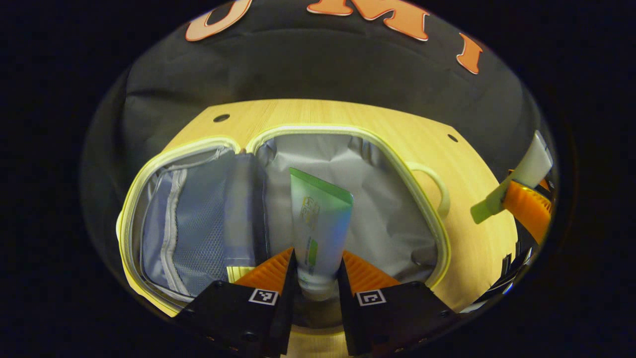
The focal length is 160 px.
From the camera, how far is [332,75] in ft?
1.274

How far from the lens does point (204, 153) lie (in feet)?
0.700

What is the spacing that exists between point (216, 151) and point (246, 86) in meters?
0.368

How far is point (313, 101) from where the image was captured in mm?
479

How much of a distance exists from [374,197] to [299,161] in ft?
0.473

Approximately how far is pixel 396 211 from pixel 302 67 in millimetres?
497

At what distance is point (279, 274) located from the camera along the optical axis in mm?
91

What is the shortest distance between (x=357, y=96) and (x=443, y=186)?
0.423 metres

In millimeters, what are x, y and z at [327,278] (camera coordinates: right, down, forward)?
(8, 90, 104)

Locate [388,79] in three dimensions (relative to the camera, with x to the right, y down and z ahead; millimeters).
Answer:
(233, -377, 378)

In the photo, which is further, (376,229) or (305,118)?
(305,118)

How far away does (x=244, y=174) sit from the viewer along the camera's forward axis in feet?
0.557

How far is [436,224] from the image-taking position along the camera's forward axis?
6.05 inches

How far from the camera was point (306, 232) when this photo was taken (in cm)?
9.7

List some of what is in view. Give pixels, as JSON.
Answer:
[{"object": "mesh pocket", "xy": [198, 219]}]

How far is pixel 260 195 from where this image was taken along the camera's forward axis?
18.8cm

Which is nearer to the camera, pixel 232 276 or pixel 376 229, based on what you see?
pixel 232 276
